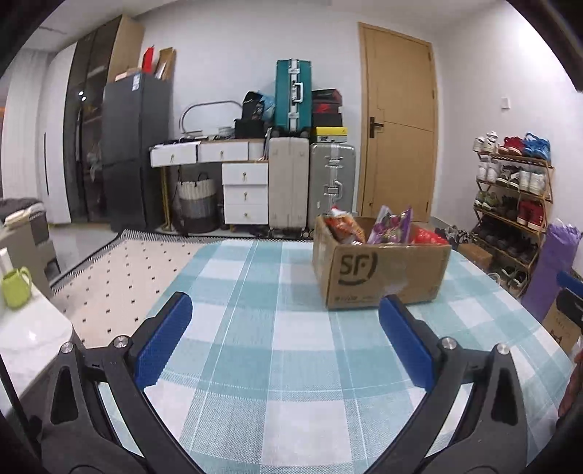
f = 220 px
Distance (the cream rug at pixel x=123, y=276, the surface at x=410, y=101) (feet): 13
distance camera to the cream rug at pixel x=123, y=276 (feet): 5
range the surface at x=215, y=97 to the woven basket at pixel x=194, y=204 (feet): 4
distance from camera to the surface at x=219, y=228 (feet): 8
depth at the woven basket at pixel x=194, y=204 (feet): 7
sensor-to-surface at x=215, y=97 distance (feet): 7
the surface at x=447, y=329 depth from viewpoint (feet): 1
